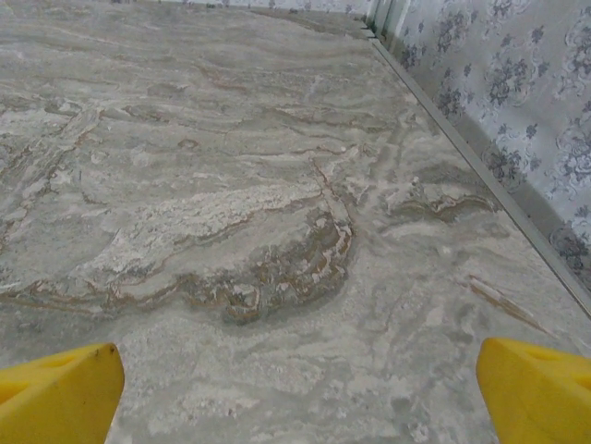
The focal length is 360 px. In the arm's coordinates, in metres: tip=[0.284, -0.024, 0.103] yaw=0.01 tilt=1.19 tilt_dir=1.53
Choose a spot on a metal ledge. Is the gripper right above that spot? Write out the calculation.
Metal ledge: pixel (571, 282)
Going straight down, the gripper lands at: (274, 438)
Offset right in the image ≈ 0.201 m
Offset up in the image ≈ 0.099 m
Image right, in the arm's axes = (cos(yaw), sin(yaw)) = (cos(0.01), sin(0.01)) = (1.000, 0.010)
Image up, in the arm's axes = (-sin(yaw), cos(yaw)) = (-0.010, 1.000)
Move = offset right * image right + offset up * image up = 0.201 * (1.000, 0.010) + 0.099 * (-0.010, 1.000) = (0.200, 0.101) m
Target = tip + move = (0.284, -0.024) + (0.200, 0.101) = (0.484, 0.077) m
Length of the move = sqrt(0.200^2 + 0.101^2) = 0.224 m
Lined up (within 0.02 m)? 0.224 >= 0.02, so no
